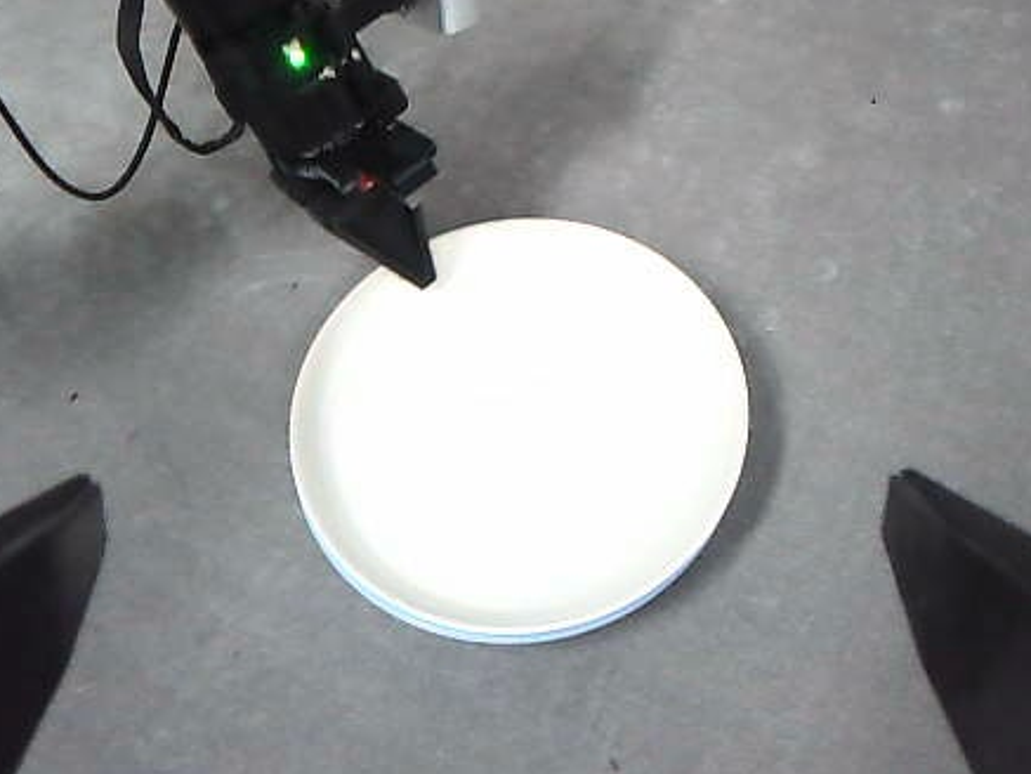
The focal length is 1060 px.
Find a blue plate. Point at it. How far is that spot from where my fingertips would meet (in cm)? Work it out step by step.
Where the fingertips would meet: pixel (501, 506), depth ~ 12.3 cm
Blue plate: pixel (498, 631), depth ~ 42.5 cm
Forward = object depth - fingertip depth = 42.5 - 12.3 = 30.2 cm
Right of the fingertips ~ 0.1 cm
Down from the fingertips ~ 12.2 cm
Distance = sqrt(forward**2 + right**2 + down**2) = sqrt(30.2**2 + 0.1**2 + 12.2**2) = 32.6 cm
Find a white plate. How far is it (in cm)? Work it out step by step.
Position in the image: (522, 409)
Opposite edges: (289, 430), (749, 430)
Apparent size = 749 - 289 = 460 px
True size ~ 20.7 cm
Depth = focal length * true size / apparent size = 1060 * 20.7 / 460 = 47.7 cm
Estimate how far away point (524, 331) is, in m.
0.523
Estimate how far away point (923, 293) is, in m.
0.527
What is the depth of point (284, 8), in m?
0.424
